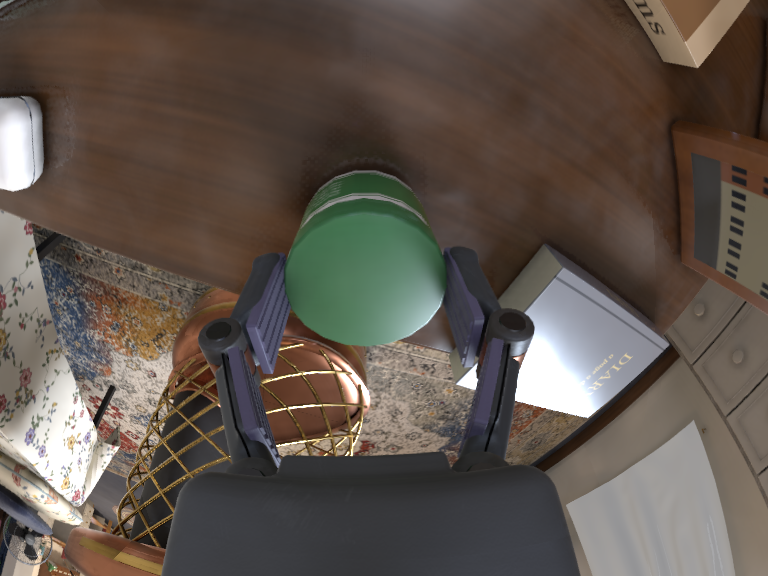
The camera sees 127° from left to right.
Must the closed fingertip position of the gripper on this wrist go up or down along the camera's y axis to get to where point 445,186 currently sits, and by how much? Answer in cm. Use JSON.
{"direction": "up", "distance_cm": 5.4}

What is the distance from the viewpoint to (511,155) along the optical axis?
0.545 feet

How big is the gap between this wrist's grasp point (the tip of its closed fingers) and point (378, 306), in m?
0.010

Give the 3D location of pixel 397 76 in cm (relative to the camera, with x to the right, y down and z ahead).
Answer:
(0.6, -9.9, 14.1)

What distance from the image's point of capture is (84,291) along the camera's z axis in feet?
2.786

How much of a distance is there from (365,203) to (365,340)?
62 millimetres

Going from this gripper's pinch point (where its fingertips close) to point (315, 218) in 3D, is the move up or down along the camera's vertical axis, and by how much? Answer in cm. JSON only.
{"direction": "up", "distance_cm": 2.6}

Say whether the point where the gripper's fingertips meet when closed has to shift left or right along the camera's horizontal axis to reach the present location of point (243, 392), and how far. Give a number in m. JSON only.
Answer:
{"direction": "left", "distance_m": 0.029}

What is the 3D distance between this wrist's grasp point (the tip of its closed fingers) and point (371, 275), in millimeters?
7

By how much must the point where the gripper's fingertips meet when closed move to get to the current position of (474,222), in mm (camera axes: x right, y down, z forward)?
(59, -37, 53)

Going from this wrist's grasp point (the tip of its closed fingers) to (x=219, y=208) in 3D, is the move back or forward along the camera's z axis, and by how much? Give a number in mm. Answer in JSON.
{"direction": "forward", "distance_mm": 39}

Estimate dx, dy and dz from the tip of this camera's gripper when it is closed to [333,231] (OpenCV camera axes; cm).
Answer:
(-1.1, -2.0, -1.6)

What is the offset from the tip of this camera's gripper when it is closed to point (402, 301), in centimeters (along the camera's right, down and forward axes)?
(1.5, 0.5, 0.4)

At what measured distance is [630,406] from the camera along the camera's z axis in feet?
4.311

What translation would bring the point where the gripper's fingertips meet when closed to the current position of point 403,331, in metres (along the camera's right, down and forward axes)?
(0.016, 0.019, 0.014)

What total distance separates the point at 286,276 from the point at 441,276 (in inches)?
2.38

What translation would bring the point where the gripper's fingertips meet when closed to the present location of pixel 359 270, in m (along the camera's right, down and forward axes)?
(-0.002, -0.007, -0.006)

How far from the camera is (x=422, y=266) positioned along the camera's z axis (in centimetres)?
13.1

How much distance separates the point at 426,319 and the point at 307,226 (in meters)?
0.063

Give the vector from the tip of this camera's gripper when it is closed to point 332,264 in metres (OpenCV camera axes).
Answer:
(-0.012, -0.009, -0.008)
